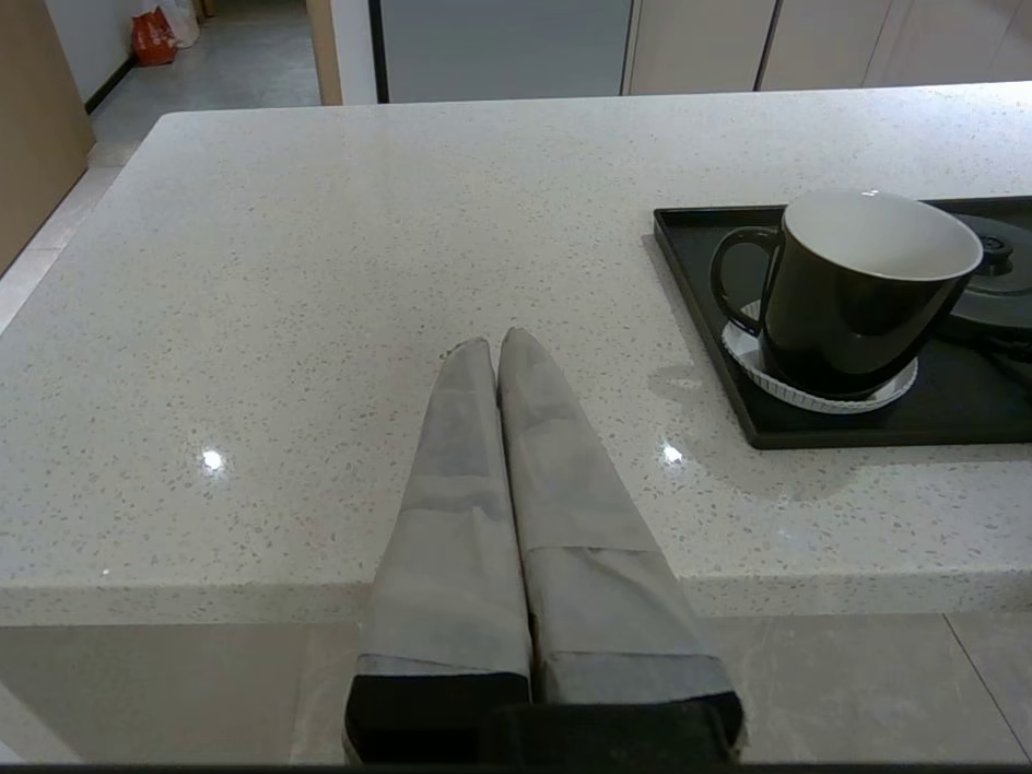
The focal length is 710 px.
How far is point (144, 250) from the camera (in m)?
0.568
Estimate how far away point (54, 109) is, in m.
2.581
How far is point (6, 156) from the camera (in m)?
2.273
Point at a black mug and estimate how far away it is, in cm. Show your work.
Location: (872, 255)
Edge pixels: (795, 200), (912, 359)
Apparent size = √((912 − 795)² + (359 − 200)²) = 197 px
Actual size ≈ 10.2 cm
Distance from the camera = focal length × actual size / apparent size = 710 × 10.2 / 197 = 36.8 cm
